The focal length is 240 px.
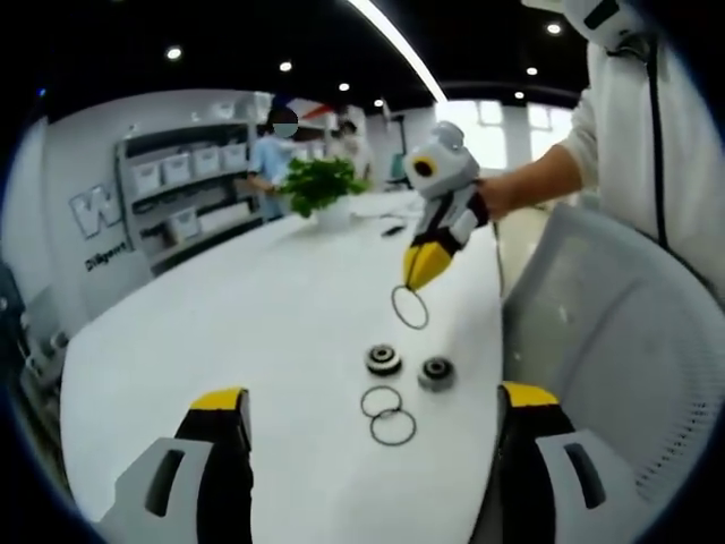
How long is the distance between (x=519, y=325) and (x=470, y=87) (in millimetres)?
5549

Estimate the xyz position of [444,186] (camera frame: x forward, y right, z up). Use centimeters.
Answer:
(25.2, 8.5, 10.3)

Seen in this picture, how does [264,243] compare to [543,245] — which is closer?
[543,245]

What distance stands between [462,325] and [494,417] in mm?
155

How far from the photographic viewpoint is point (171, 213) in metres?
1.877

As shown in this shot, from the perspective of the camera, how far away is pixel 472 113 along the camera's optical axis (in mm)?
3864

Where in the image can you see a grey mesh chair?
(612, 329)

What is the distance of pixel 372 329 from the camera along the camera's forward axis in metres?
0.346

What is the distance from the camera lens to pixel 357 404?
0.755ft

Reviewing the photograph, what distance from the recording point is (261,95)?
80.51 inches

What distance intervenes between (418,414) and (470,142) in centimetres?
529.6

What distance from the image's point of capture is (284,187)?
0.829 metres

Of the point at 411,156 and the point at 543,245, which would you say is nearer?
the point at 411,156

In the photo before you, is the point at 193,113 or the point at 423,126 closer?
the point at 193,113

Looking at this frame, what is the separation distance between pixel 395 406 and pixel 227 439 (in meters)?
0.197

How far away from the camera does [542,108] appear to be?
3.077 m

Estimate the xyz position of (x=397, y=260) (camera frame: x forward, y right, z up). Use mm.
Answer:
(569, 65, 41)

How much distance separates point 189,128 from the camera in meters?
1.438
